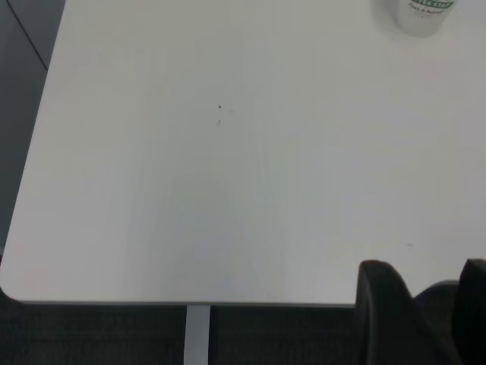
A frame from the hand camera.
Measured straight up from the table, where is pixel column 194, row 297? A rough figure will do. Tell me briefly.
Measured up from the table, pixel column 194, row 297 is at 0 millimeters.
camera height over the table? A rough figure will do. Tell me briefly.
The camera is 479 millimeters above the table.
